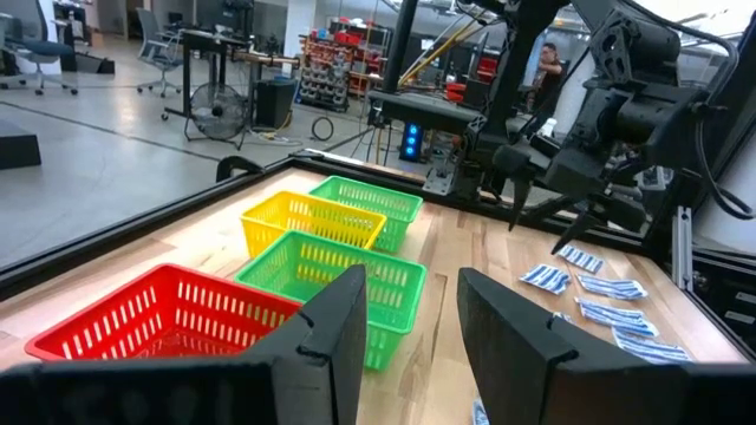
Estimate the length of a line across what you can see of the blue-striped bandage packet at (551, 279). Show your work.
True span ≈ 5.3 cm
Endpoints: (530, 271), (566, 285)
Span in pixels = √((566 − 530)² + (285 − 271)²) = 39 px
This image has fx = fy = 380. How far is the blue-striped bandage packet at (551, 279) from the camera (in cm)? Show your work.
Distance from the camera = focal length × true span / span in pixels = 380 × 5.3 / 39 = 51.6 cm
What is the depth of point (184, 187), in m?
2.398
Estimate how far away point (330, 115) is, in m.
4.188
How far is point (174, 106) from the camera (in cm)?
382.7
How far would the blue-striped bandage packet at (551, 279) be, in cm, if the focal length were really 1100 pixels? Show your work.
Distance from the camera = focal length × true span / span in pixels = 1100 × 5.3 / 39 = 149.5 cm
